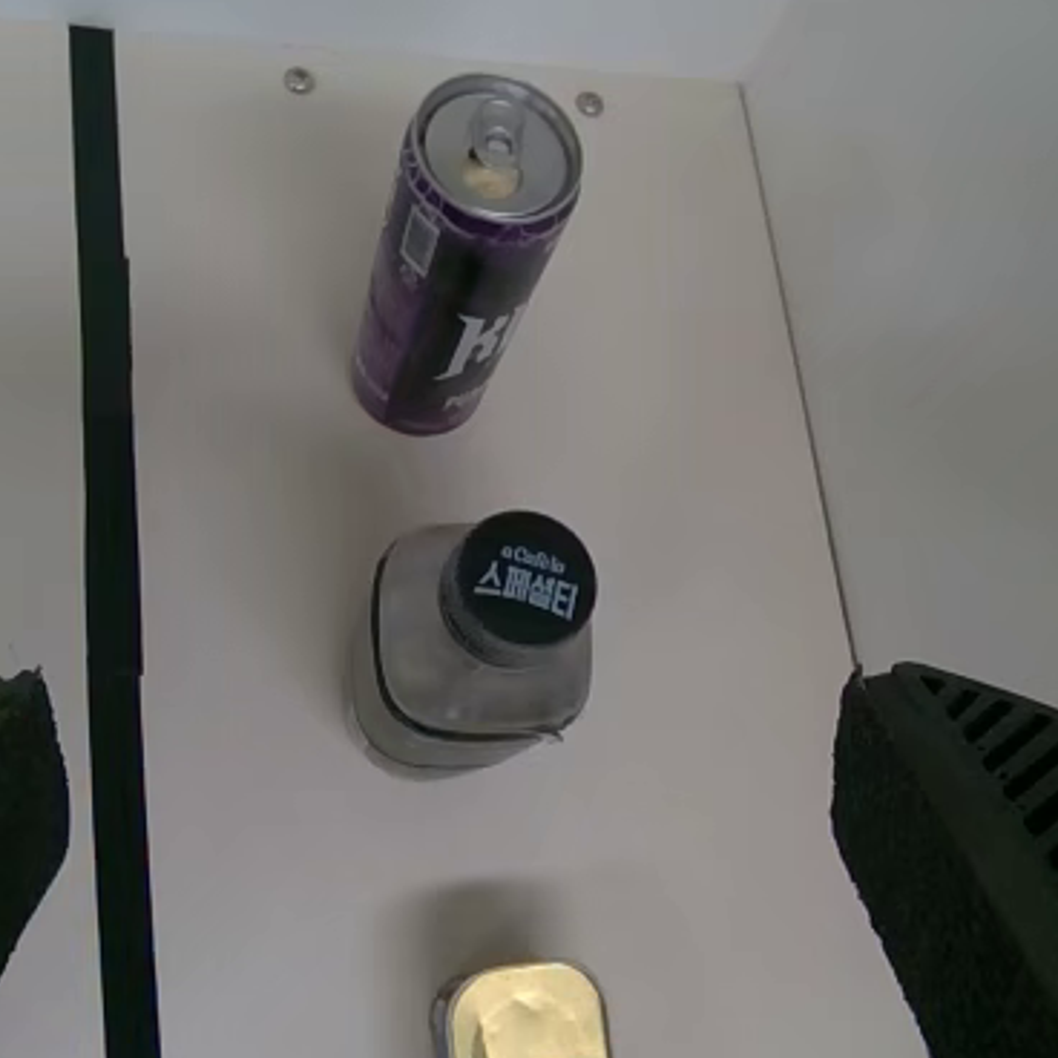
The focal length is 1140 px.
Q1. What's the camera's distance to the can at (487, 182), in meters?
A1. 0.346 m

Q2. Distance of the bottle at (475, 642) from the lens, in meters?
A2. 0.297 m

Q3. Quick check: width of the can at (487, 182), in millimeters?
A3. 57 mm

